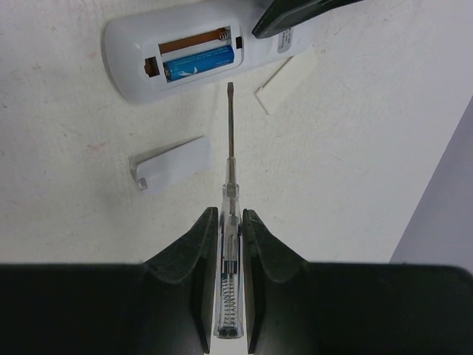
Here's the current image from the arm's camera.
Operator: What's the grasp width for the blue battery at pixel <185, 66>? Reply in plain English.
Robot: The real width of the blue battery at pixel <185, 66> is roughly 10 mm.
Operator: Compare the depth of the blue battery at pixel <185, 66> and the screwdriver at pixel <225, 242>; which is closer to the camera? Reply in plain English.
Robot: In the depth comparison of the blue battery at pixel <185, 66> and the screwdriver at pixel <225, 242>, the closer one is the screwdriver.
